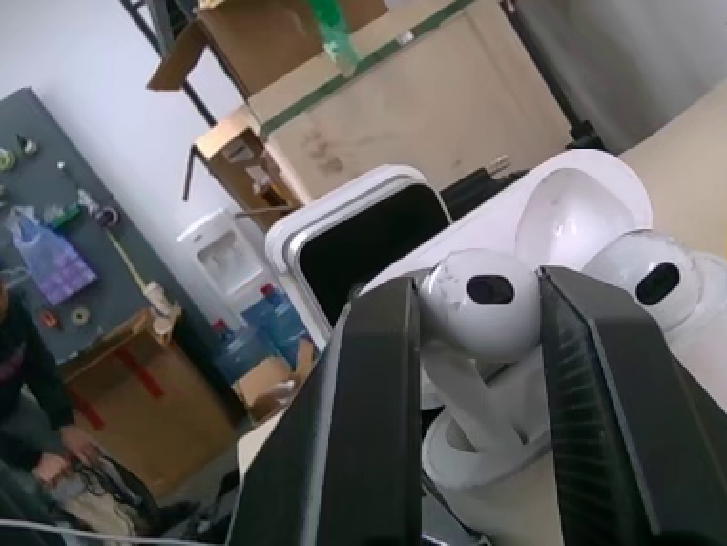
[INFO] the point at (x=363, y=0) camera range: 1074 millimetres
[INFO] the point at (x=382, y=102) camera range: 1091 millimetres
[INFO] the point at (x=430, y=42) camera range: 1093 millimetres
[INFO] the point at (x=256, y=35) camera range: 1083 millimetres
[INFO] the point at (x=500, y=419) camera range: 106 millimetres
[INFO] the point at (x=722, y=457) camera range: 62 millimetres
